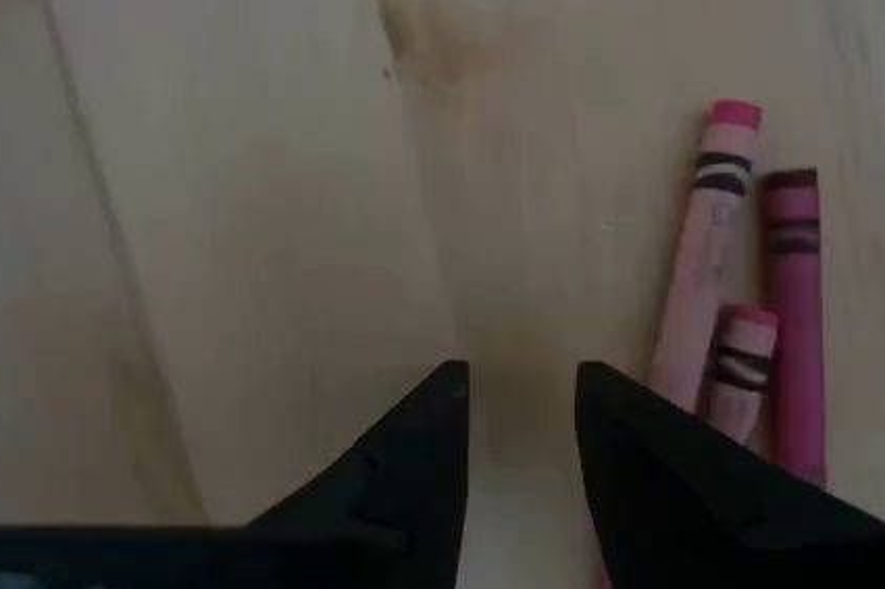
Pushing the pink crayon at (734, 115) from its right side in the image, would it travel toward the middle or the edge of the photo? the middle
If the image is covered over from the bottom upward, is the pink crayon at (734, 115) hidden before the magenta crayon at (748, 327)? no
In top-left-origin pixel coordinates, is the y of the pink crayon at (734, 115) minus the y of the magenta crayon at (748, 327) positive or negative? negative
